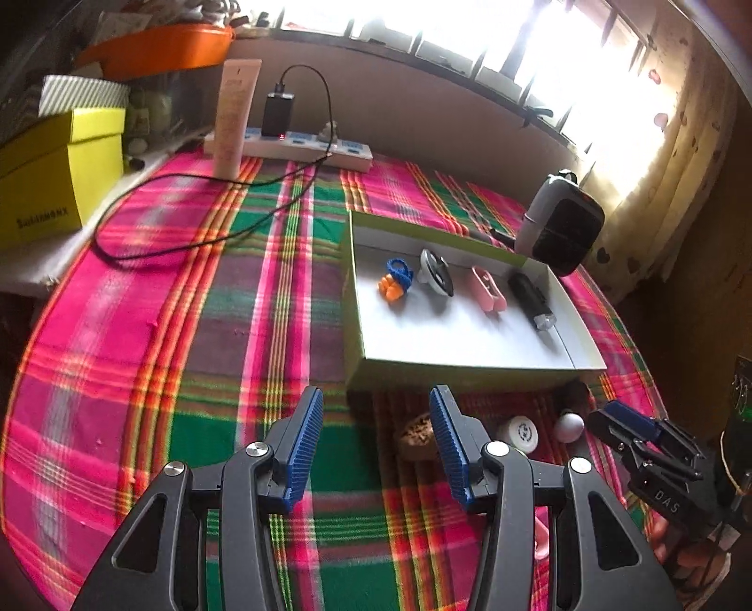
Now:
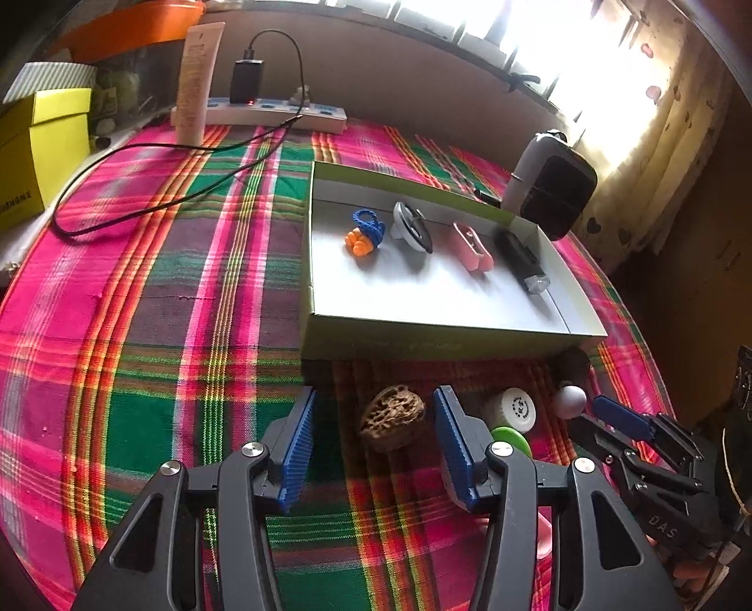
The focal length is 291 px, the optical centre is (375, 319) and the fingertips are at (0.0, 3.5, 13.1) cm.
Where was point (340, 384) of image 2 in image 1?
[379, 413]
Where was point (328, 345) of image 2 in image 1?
[368, 379]
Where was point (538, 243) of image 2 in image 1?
[547, 283]
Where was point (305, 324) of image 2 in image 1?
[349, 359]
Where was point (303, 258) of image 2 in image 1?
[346, 303]
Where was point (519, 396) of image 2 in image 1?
[524, 423]
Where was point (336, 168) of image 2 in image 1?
[370, 217]
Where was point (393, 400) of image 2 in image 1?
[424, 426]
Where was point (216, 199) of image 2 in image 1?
[259, 238]
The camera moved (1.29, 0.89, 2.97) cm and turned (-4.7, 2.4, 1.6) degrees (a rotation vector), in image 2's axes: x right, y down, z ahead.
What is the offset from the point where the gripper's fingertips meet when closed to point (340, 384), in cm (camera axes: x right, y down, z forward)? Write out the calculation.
Same point in image 1: (379, 413)
Lens distortion: small
Without the rotation = (379, 413) rotated by (4.7, -2.4, -1.6) degrees = (369, 387)
Parallax in x = 369 − 340 = 29 px
Pixels from centre = 369 − 375 = -6 px
Depth = (focal length × move right − pixels from centre × move ahead) ÷ parallax = (291 × 1.29 − (-6) × 2.97) ÷ 29 = (375.39 − (-17.82)) ÷ 29 = 393.21 ÷ 29 = 13.6 cm
Right of the camera = (x − centre x) × depth ÷ focal length = (340 − 375) × 13.6 ÷ 291 = -1.6 cm
Down from the camera = (y − centre y) × depth ÷ focal length = (384 − 319) × 13.6 ÷ 291 = 3.0 cm
From the fingertips = (right, down, depth) − fingertips = (-1.6, 3.0, 13.6) − (0.0, 3.5, 13.1) = (-1.6, -0.5, 0.5) cm
Is that point where the fingertips would close? maybe
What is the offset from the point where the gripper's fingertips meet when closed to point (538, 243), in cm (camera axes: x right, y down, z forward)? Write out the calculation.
Same point in image 1: (547, 283)
Lens distortion: too large to triangulate
Estimated depth ≈ 26.9 cm
Right of the camera ≈ 17.5 cm
Down from the camera ≈ -8.2 cm
From the fingertips = (right, down, depth) − fingertips = (17.5, -8.2, 26.9) − (0.0, 3.5, 13.1) = (17.5, -11.7, 13.8) cm
Is that point where the fingertips would close? no
